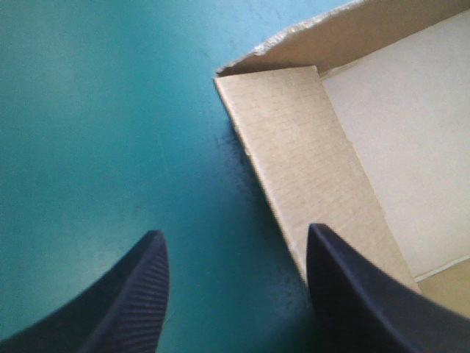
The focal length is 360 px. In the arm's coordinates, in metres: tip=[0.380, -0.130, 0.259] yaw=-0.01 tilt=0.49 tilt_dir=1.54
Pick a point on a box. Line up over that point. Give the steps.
Box: at (348, 107)
Going straight down, the gripper lands at: (233, 224)
Error right in the image ≈ 0.099 m
Error up in the image ≈ 0.095 m
Image right, in the arm's axes = (cos(yaw), sin(yaw)) = (cos(-0.01), sin(-0.01)) = (1.000, -0.010)
Image up, in the arm's axes = (-sin(yaw), cos(yaw)) = (0.010, 1.000)
Move = error right × image right + error up × image up = 0.099 × (1.000, -0.010) + 0.095 × (0.010, 1.000) = (0.100, 0.094) m
New position = tip + move = (0.380, -0.130) + (0.100, 0.094) = (0.480, -0.036) m
Distance to move = √(0.100² + 0.094²) = 0.137 m
Lined up already (within 0.02 m)? 0.137 ≥ 0.02, so no
